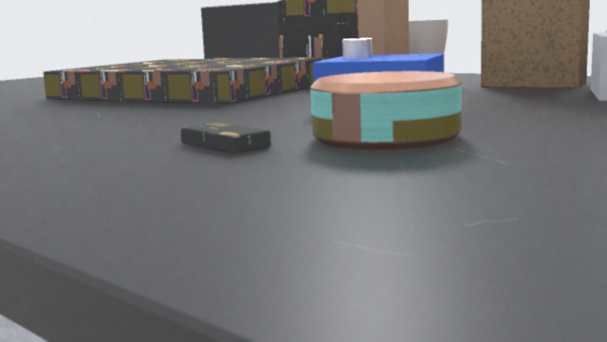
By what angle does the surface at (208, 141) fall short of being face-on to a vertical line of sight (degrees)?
90°
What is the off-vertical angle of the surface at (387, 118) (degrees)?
0°
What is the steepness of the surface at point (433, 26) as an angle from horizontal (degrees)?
87°
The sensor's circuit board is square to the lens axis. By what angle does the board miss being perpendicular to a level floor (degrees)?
12°
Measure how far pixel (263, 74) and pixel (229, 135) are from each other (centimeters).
28.6 cm
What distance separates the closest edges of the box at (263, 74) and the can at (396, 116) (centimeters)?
19.5 cm
